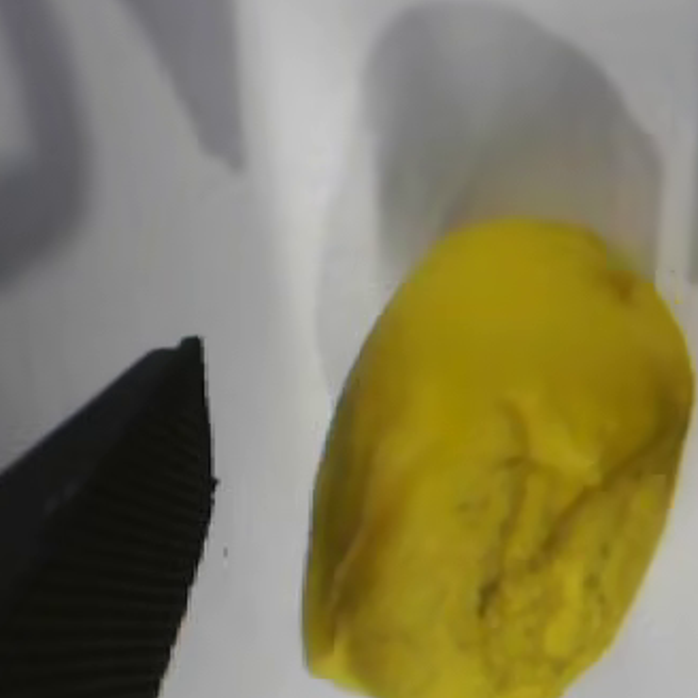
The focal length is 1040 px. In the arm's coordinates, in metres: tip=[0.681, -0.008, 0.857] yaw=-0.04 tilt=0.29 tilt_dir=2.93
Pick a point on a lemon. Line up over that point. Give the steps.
Lemon: pixel (503, 469)
Spot straight below the gripper: (465, 416)
Offset right in the picture ~ 0.006 m
Offset up in the picture ~ -0.002 m
Picture right, in the arm's axes = (cos(yaw), sin(yaw)) = (cos(-0.04), sin(-0.04)) = (0.999, -0.040)
Picture up, in the arm's axes = (-sin(yaw), cos(yaw)) = (0.040, 0.999)
Move = offset right * picture right + offset up * picture up = 0.006 * (0.999, -0.040) + (-0.002) * (0.040, 0.999) = (0.006, -0.002) m
Goal = tip + move = (0.681, -0.008) + (0.006, -0.002) = (0.687, -0.010) m
Length of the move = sqrt(0.006**2 + (-0.002)**2) = 0.006 m
Lined up to begin with (within 0.02 m)? 0.006 < 0.02, so yes
